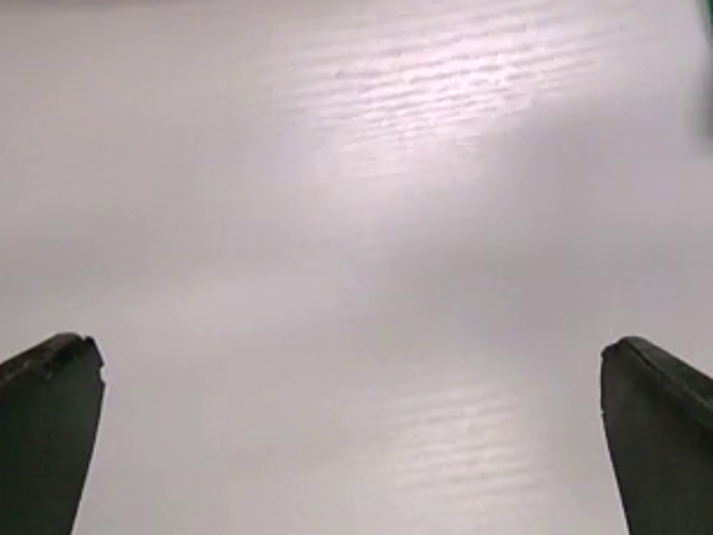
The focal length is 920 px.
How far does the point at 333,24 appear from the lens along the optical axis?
28.7 cm

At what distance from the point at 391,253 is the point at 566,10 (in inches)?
3.64

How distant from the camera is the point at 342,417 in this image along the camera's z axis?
0.306 m

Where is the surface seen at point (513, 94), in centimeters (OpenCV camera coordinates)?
(4.8, -5.3, 28.0)

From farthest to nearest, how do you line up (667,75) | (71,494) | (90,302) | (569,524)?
(90,302) > (569,524) > (667,75) > (71,494)

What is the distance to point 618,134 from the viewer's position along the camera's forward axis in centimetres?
27.6

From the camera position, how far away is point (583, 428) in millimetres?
291

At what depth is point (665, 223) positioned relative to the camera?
0.909 ft

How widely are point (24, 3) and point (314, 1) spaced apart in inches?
3.92

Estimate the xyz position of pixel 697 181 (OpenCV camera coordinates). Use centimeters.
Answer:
(10.3, -2.6, 27.3)

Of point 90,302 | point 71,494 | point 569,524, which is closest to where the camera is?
point 71,494

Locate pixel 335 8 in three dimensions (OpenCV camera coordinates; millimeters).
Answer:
(-6, -82, 287)

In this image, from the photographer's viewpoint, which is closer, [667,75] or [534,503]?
[667,75]

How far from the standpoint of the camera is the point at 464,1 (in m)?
0.279

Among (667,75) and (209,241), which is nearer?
(667,75)

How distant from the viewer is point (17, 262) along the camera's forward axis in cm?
32.0

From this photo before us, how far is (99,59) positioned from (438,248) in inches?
5.06

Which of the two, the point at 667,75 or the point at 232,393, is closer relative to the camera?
the point at 667,75

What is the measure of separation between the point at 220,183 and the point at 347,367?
74 mm

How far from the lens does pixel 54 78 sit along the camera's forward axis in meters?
0.308

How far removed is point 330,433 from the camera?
0.308 m

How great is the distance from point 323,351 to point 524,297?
6.8 cm

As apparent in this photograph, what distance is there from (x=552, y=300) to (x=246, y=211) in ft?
0.338
